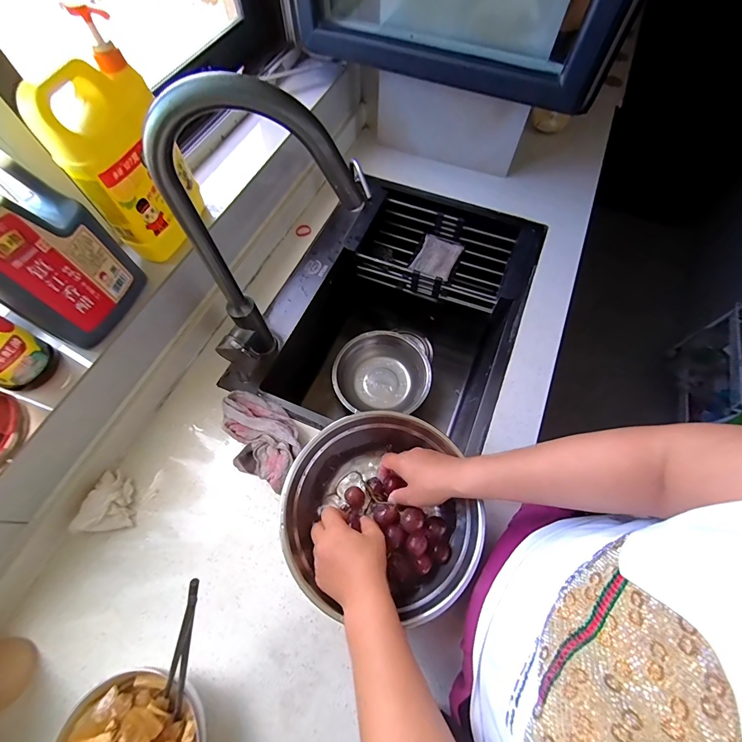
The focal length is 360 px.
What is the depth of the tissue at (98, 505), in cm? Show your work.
Endpoints: (69, 523), (135, 523)
Actual span ≈ 9.3 cm
Span in pixels = 135 - 69 = 66 px
Depth = focal length * actual span / span in pixels = 360 * 9.3 / 66 = 50.7 cm
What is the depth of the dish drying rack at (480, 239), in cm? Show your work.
Endpoints: (364, 232), (531, 275)
Actual span ≈ 38.2 cm
Span in pixels = sqrt((531 - 364)^2 + (275 - 232)^2) = 172 px
Depth = focal length * actual span / span in pixels = 360 * 38.2 / 172 = 80.0 cm
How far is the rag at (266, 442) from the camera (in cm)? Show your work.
Endpoints: (276, 404), (276, 493)
Actual span ≈ 13.6 cm
Span in pixels = 493 - 404 = 89 px
Depth = focal length * actual span / span in pixels = 360 * 13.6 / 89 = 55.0 cm
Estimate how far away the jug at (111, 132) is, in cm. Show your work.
Endpoints: (60, 3), (165, 262)
Actual span ≈ 35.8 cm
Span in pixels = sqrt((165 - 60)^2 + (262 - 3)^2) = 279 px
Depth = focal length * actual span / span in pixels = 360 * 35.8 / 279 = 46.2 cm
